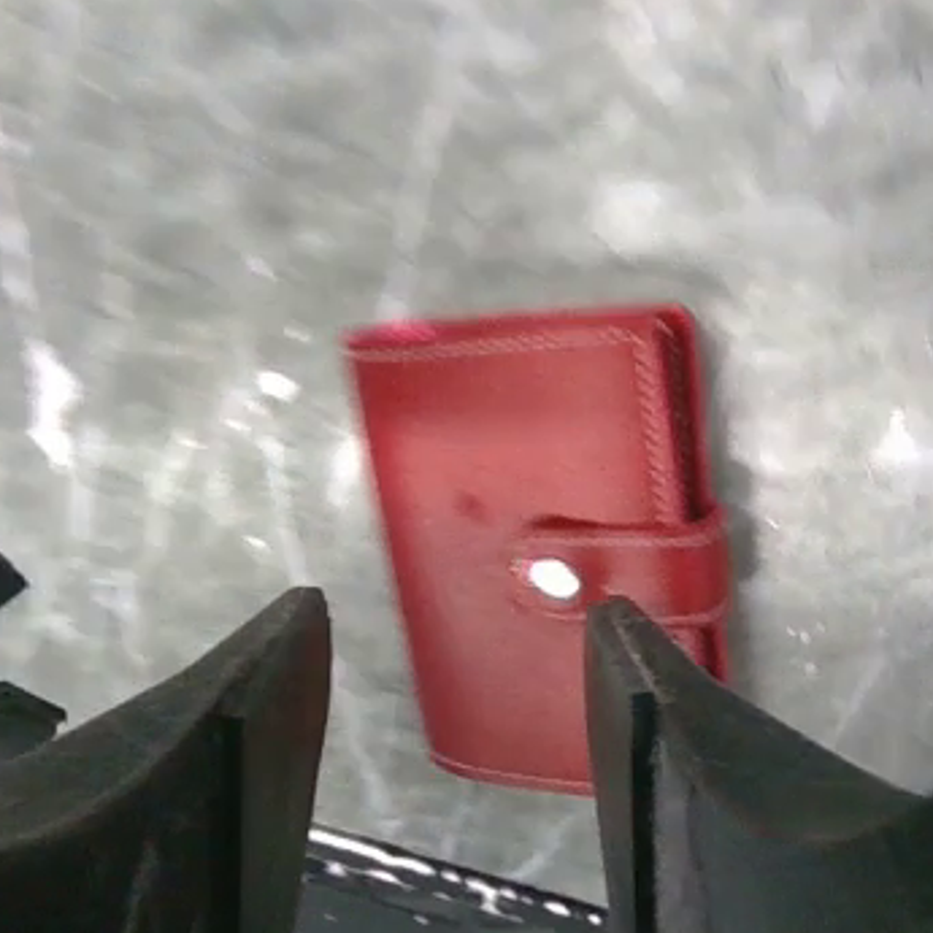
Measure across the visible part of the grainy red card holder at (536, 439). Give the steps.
Real size ≈ 10.6 cm
Edge pixels: (517, 314), (585, 790)
Apparent size = √((585 - 517)² + (790 - 314)²) = 481 px
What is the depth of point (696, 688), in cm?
10.4
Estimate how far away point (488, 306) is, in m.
0.23
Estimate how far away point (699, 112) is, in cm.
19.4
